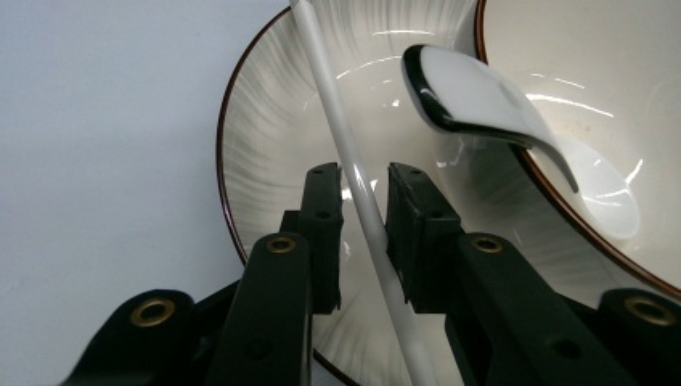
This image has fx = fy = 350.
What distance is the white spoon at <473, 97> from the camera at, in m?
I'd estimate 0.055 metres.

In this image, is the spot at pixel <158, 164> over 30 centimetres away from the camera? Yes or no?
no

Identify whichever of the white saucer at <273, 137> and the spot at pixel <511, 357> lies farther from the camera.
That would be the white saucer at <273, 137>.

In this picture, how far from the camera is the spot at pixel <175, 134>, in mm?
It's about 142 millimetres away.

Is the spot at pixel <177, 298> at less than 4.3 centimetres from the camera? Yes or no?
no

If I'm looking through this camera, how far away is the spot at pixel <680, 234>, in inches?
5.0 inches, roughly.

